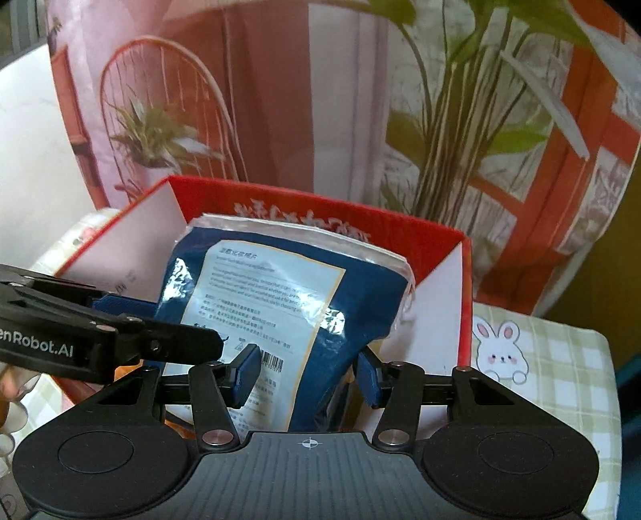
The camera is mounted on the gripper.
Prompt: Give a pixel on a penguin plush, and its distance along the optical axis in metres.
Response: There isn't a penguin plush in this view.

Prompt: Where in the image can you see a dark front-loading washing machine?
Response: I don't see a dark front-loading washing machine.

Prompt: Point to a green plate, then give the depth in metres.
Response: The camera can't see the green plate from here.

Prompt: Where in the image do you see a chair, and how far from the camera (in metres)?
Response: [161, 85], 0.352 m

